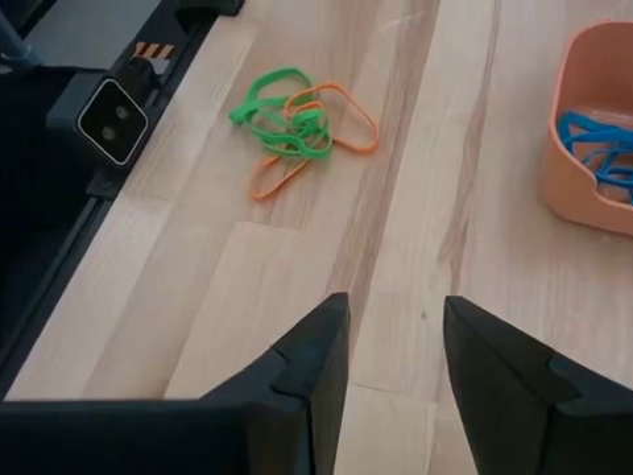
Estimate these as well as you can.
<question>Pick the nearer of pixel (147, 347) and pixel (512, 421). Use a full sentence.</question>
<answer>Of pixel (147, 347) and pixel (512, 421), the one in front from the camera's view is pixel (512, 421).</answer>
<question>Compute the depth of pixel (449, 31) in camera coordinates. Tell me briefly.</question>
<answer>Pixel (449, 31) appears at a camera distance of 31.4 cm.</answer>
<question>What's the camera depth reading for pixel (71, 272)? Tell me briefly.</question>
<answer>The scene depth at pixel (71, 272) is 28.1 cm.</answer>
<question>Work out whether pixel (20, 131) or pixel (211, 122) is the more distant one. Use a full sentence.</question>
<answer>In terms of distance to the camera, between pixel (20, 131) and pixel (211, 122) the larger belongs to pixel (20, 131).</answer>
<question>Work out how far pixel (178, 226) is from the camera's viewpoint. Tell me briefly.</question>
<answer>The z-distance from the camera to pixel (178, 226) is 28.1 cm.</answer>
<question>Estimate the real-world distance between pixel (449, 31) and pixel (147, 347). Use a full sentence.</question>
<answer>The segment joining pixel (449, 31) and pixel (147, 347) has a length of 29.9 cm.</answer>
<question>How far is pixel (512, 421) to pixel (71, 272)? Tell me briefly.</question>
<answer>distance from pixel (512, 421) to pixel (71, 272) is roughly 28.2 cm</answer>
